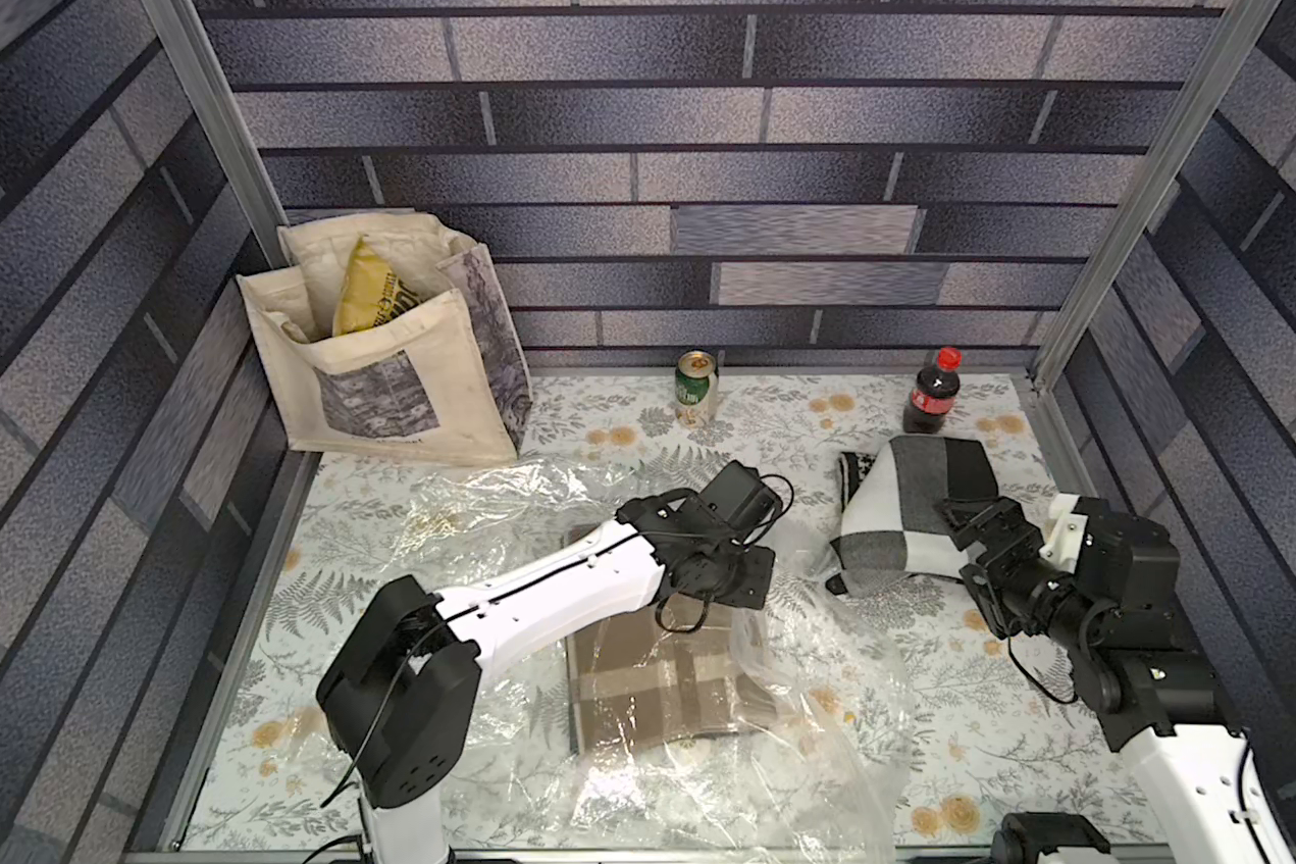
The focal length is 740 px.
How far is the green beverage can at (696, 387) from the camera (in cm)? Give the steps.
Endpoints: (696, 348), (696, 426)
True span ≈ 12.0 cm
Span in pixels = 426 − 348 = 78 px
Depth = focal length × true span / span in pixels = 740 × 12.0 / 78 = 113.8 cm
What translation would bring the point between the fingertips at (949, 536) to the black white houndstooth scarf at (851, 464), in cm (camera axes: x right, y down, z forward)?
-2.9, -6.5, 27.8
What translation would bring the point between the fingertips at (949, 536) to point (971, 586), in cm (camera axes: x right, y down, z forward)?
2.1, 5.2, -0.3
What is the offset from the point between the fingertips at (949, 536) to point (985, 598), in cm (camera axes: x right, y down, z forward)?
0.4, 4.9, -7.6
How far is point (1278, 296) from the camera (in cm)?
79.9
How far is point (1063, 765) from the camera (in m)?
0.840
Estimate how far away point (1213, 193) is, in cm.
90.0
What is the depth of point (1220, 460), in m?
0.885
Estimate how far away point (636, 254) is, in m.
1.108
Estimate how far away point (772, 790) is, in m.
0.824
